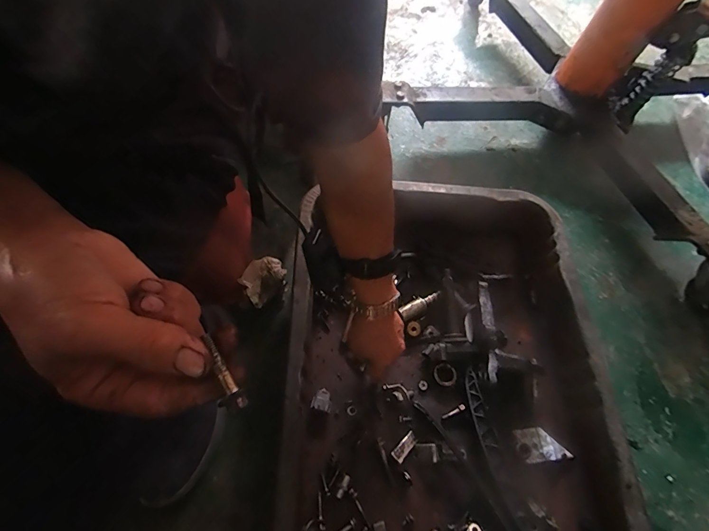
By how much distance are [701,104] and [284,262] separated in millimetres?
1076

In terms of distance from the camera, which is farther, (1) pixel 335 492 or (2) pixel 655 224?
(2) pixel 655 224

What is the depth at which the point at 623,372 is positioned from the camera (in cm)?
60.9

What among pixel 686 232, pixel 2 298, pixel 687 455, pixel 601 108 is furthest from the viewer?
pixel 601 108

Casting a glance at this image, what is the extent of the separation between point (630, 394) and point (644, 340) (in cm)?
10.4

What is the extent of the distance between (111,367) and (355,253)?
10.01 inches

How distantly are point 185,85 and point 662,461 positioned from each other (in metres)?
0.782

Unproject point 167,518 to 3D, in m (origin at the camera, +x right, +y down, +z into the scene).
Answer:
(-0.241, 0.327, 0.477)

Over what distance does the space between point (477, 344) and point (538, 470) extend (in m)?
0.200

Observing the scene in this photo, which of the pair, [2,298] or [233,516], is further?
[233,516]

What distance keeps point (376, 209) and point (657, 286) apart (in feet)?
2.124

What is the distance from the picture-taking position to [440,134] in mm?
830

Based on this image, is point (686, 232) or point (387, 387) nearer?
point (387, 387)

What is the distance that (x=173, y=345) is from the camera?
0.593 ft

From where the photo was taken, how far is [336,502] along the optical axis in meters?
0.486

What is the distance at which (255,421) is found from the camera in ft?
1.890

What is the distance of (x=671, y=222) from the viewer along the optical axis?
26.21 inches

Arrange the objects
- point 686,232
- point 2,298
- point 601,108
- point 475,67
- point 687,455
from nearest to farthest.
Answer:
point 2,298
point 687,455
point 686,232
point 601,108
point 475,67

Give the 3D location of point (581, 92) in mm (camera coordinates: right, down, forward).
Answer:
(479, -366, 781)

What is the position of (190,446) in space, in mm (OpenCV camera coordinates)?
(-225, 249, 508)

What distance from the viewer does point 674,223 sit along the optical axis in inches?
25.93

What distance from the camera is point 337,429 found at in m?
0.539

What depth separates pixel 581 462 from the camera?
526 mm
